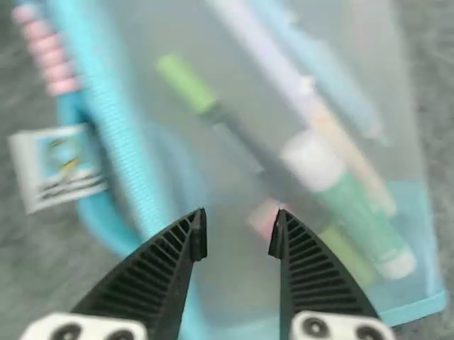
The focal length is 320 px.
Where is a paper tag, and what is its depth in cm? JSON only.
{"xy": [57, 163], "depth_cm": 13.7}
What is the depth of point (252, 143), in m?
0.150
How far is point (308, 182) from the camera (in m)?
0.158
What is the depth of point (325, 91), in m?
0.154
